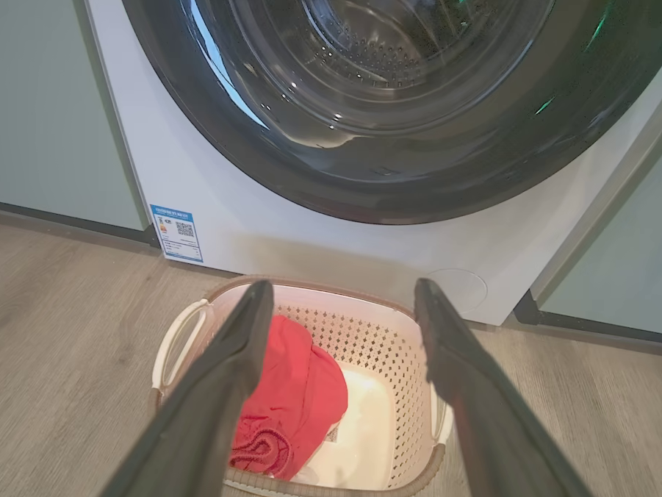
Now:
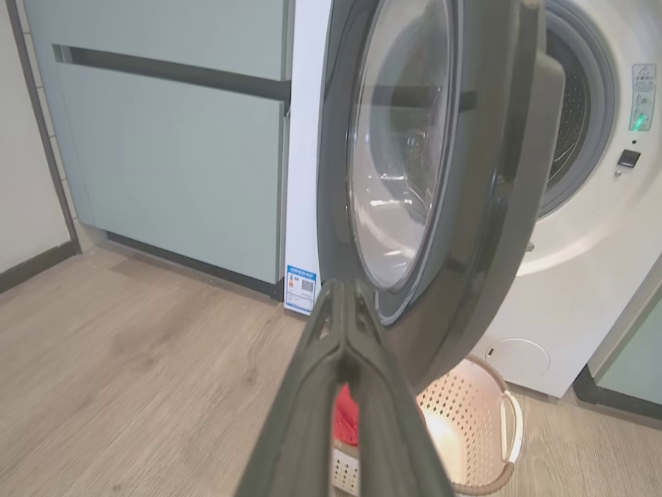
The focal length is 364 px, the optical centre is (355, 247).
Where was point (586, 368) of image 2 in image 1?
[528, 293]
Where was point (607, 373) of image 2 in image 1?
[551, 295]
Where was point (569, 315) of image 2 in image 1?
[511, 239]
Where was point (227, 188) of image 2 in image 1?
[30, 103]
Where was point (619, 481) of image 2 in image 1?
[562, 410]
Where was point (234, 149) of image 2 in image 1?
[17, 39]
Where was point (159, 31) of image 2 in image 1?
out of view
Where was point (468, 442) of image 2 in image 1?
[397, 398]
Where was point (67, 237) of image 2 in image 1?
out of view
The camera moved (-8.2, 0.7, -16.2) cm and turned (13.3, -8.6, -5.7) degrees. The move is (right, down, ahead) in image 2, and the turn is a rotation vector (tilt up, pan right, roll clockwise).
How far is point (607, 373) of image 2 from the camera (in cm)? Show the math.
Same point in image 1: (551, 295)
Lens distortion: small
Corrected for the turn = (551, 295) rotated by (-13.3, 8.6, 5.7) degrees = (635, 422)
Parallax in y = 422 − 373 = 49 px
Pixels from centre = 422 − 247 = 175 px
Depth = (focal length × move down − pixels from centre × move ahead) ÷ parallax = (364 × 0.7 − 175 × (-16.2)) ÷ 49 = (254.8 − (-2835)) ÷ 49 = 3089.8 ÷ 49 = 63.1 cm
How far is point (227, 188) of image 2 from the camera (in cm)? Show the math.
Same point in image 1: (30, 103)
Lens distortion: too large to triangulate
Depth ≈ 70.6 cm
